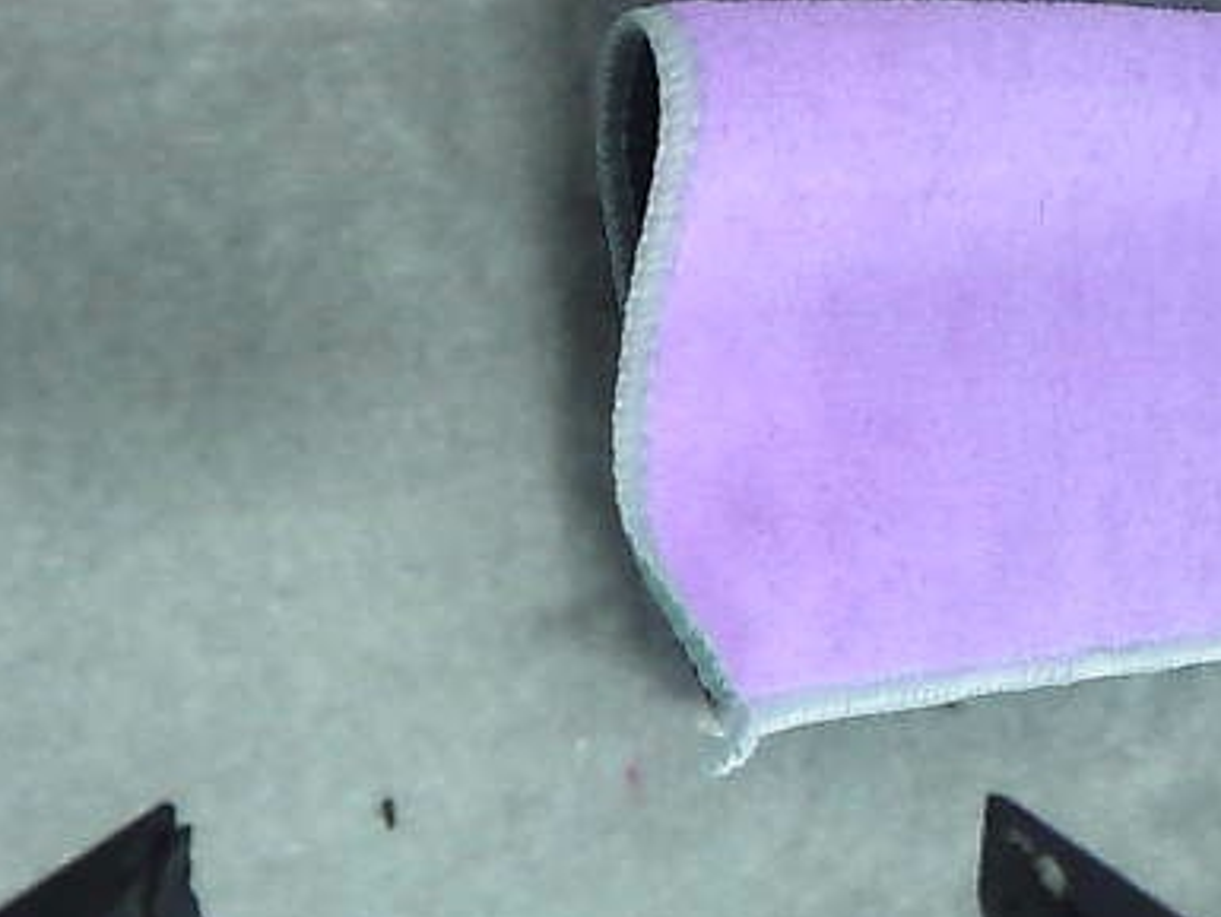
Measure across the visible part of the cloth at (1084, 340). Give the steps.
Actual span ≈ 12.6 cm
Edges: (1075, 0), (1094, 678)
Apparent span = √((1094 − 1075)² + (678 − 0)²) = 678 px
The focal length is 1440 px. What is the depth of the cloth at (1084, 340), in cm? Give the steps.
Depth = focal length × actual span / apparent span = 1440 × 12.6 / 678 = 26.8 cm
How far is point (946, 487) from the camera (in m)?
0.258
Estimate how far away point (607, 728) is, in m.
0.246
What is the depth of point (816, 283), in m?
0.236
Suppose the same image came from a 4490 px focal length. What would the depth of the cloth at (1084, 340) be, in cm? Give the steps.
Depth = focal length × actual span / apparent span = 4490 × 12.6 / 678 = 83.4 cm
